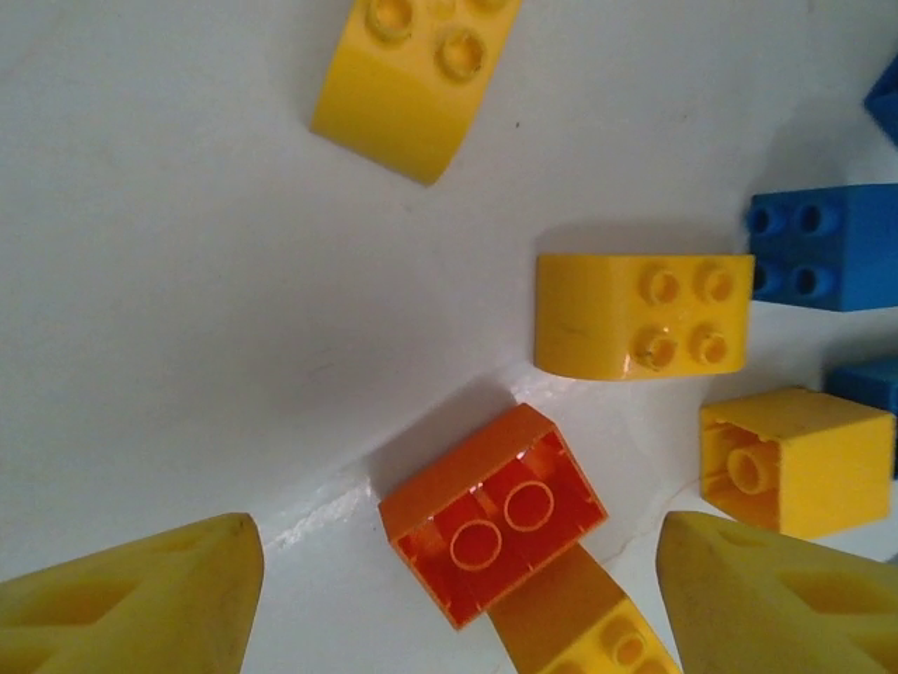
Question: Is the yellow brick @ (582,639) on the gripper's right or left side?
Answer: right

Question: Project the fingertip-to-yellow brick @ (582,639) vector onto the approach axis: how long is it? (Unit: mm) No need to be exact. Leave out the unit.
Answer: 14

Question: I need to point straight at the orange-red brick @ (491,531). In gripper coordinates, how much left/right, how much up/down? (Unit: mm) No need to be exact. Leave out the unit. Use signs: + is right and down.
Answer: [9, 30]

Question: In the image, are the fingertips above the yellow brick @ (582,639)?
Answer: yes

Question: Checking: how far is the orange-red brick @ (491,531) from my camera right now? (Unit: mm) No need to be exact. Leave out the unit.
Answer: 135

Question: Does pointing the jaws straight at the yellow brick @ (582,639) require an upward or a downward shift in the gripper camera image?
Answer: down

